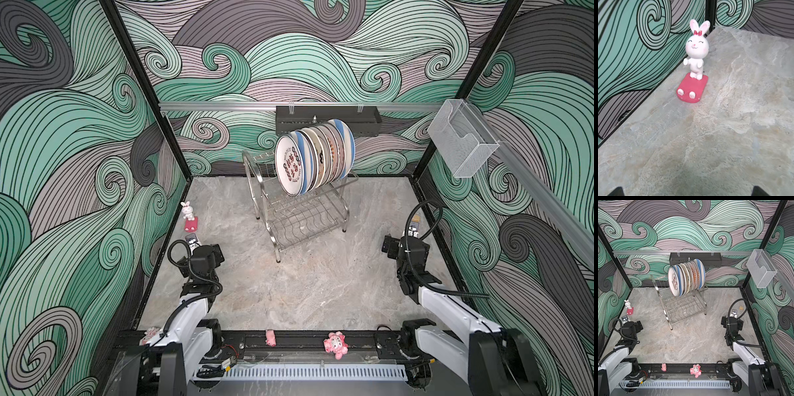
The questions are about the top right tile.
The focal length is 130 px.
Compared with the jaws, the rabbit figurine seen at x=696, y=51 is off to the right.
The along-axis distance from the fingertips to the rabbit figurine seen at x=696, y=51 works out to 19.7 centimeters.
